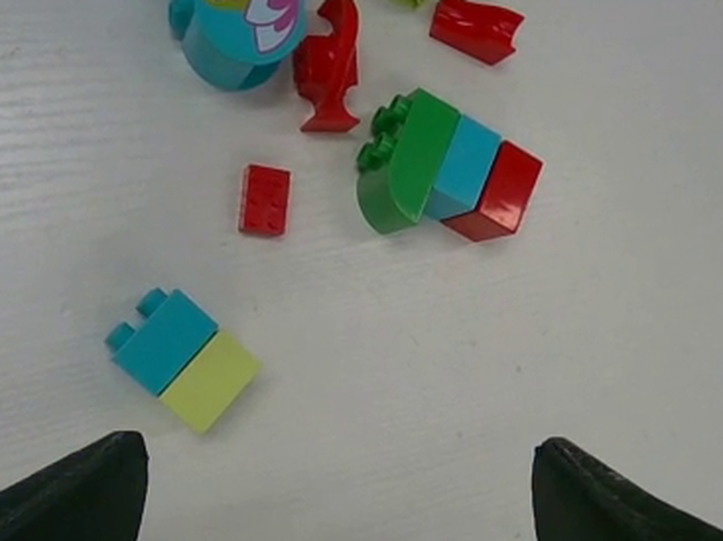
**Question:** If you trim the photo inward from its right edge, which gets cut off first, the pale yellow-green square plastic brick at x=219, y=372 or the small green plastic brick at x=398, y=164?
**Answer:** the small green plastic brick

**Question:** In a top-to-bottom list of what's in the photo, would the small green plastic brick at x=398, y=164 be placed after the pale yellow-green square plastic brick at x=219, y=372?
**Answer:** no

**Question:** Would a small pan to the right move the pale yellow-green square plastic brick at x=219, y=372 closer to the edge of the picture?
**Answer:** yes

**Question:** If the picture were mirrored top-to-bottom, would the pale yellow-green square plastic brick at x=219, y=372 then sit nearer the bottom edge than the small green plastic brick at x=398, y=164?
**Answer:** no

